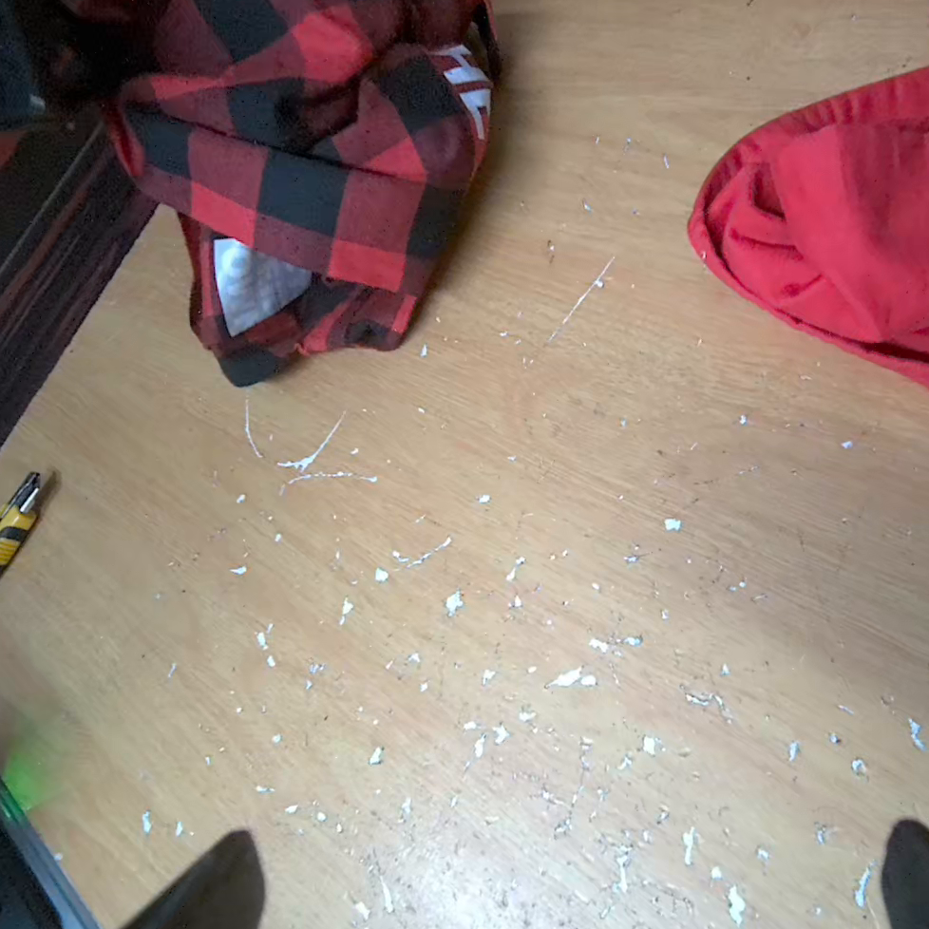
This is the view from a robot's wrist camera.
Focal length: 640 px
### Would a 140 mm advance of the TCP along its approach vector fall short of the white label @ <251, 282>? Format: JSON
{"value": true}

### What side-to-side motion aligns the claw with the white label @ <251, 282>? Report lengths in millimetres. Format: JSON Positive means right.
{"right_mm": -168}

